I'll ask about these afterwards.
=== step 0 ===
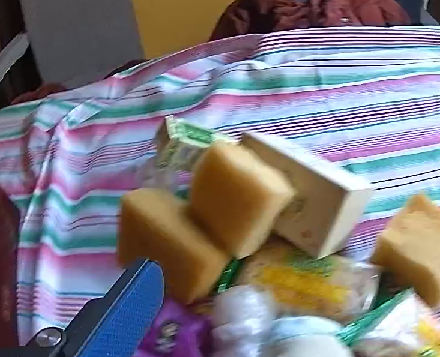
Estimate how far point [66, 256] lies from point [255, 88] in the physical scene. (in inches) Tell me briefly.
About 10.6 inches.
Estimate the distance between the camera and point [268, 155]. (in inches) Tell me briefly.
About 10.1 inches from the camera.
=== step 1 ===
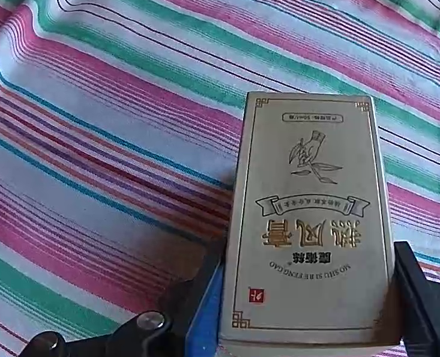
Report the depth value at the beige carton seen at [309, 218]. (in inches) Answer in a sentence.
The depth is 4.5 inches.
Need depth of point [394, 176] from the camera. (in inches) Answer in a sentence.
It's roughly 7.8 inches from the lens.
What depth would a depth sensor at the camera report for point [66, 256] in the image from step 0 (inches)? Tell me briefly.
12.7 inches.
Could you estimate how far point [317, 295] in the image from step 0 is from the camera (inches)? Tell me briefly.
8.9 inches.
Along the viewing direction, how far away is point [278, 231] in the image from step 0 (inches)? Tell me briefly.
About 10.0 inches from the camera.
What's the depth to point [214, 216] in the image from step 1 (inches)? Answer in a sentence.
It's about 6.7 inches away.
